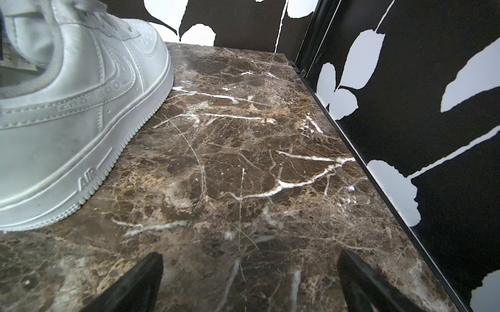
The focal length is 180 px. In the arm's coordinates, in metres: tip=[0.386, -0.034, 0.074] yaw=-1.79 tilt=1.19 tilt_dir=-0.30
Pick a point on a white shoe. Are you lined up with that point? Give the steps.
White shoe: at (68, 108)
Going straight down, the gripper lands at: (233, 280)
Offset right in the image ≈ -0.127 m
Offset up in the image ≈ 0.077 m
Image right, in the arm's axes = (cos(yaw), sin(yaw)) = (cos(-1.79), sin(-1.79)) = (-0.217, -0.976)
Image up, in the arm's axes = (-sin(yaw), cos(yaw)) = (0.976, -0.217)
Move = offset right × image right + offset up × image up = -0.127 × (-0.217, -0.976) + 0.077 × (0.976, -0.217) = (0.103, 0.107) m
Target = tip + move = (0.386, -0.034) + (0.103, 0.107) = (0.489, 0.073) m
Length of the move = √(0.103² + 0.107²) = 0.149 m
Lined up (within 0.02 m)? 0.149 ≥ 0.02, so no
